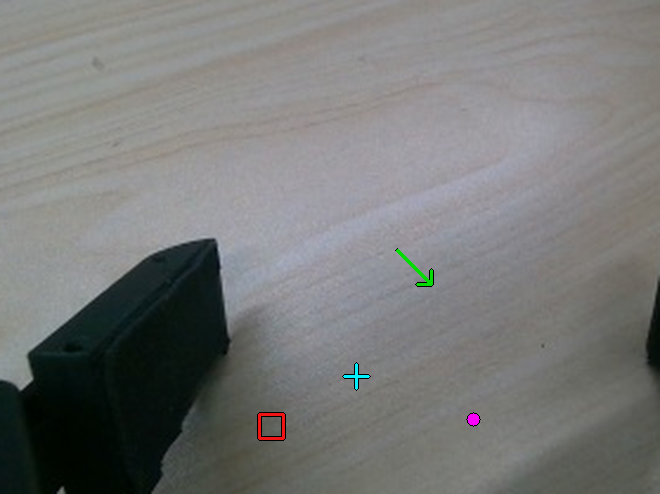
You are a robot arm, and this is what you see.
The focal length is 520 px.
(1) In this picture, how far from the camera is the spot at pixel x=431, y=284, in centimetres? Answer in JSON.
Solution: {"result_cm": 14.1}
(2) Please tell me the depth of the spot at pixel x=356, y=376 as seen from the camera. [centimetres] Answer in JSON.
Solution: {"result_cm": 13.1}
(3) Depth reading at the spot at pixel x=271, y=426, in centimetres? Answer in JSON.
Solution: {"result_cm": 12.8}
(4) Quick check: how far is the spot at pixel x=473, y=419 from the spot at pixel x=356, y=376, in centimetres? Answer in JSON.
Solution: {"result_cm": 3.1}
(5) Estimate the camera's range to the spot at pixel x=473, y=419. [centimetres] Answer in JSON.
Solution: {"result_cm": 12.4}
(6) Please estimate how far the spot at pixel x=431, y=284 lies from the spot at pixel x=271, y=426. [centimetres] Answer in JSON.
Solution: {"result_cm": 5.6}
